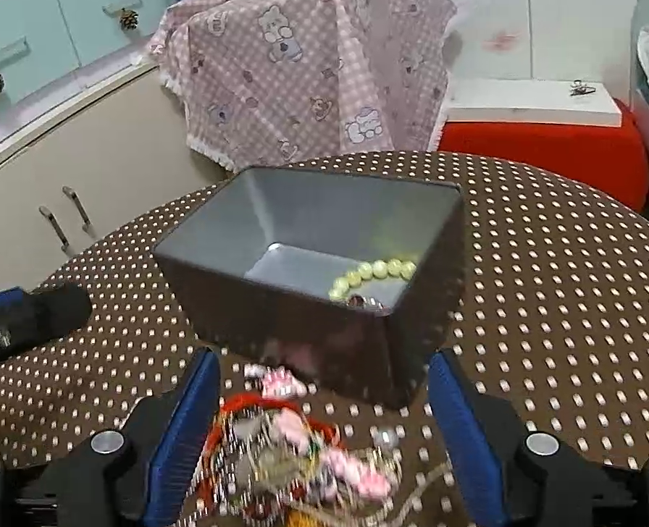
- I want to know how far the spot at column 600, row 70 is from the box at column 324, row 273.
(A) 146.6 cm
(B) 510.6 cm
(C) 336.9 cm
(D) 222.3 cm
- A
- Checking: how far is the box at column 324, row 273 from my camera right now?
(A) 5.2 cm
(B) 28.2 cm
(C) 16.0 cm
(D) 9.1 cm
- B
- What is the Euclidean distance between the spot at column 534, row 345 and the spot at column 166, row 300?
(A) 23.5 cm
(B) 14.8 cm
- A
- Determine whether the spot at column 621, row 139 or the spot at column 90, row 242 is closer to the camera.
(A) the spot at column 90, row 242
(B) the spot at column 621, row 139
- A
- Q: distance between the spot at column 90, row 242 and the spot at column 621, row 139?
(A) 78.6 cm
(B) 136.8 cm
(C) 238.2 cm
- B
